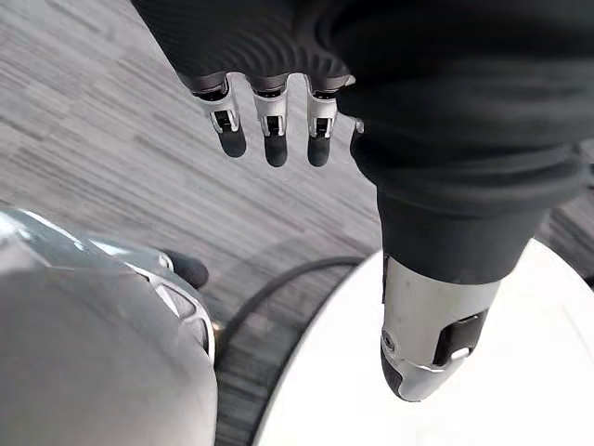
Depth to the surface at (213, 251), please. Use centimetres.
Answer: 58.0 cm
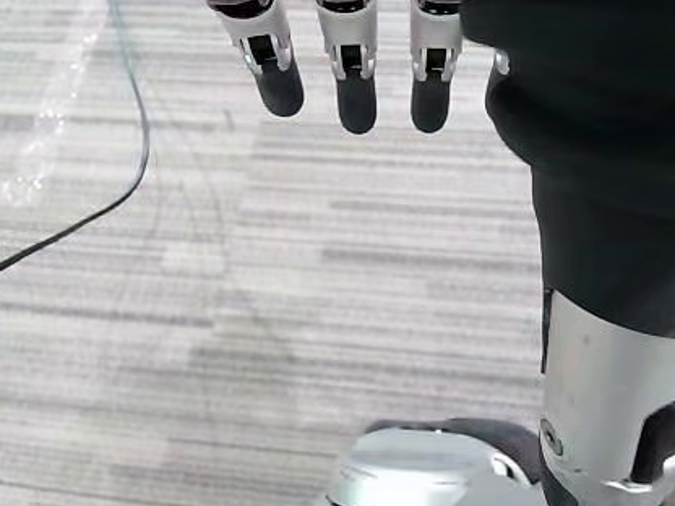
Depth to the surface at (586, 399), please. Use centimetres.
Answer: 8.5 cm
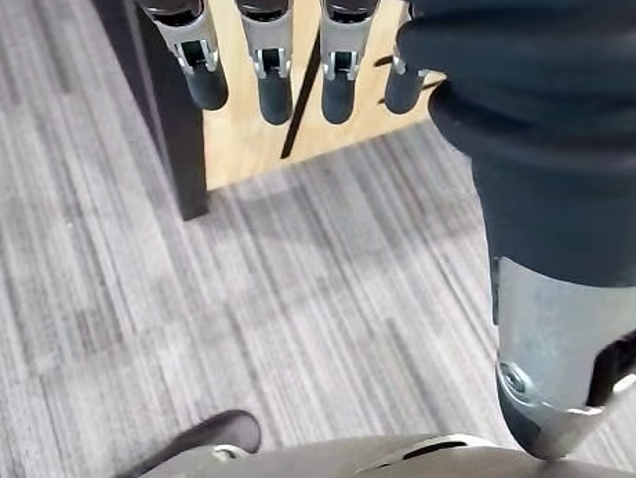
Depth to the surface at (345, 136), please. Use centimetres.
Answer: 61.3 cm
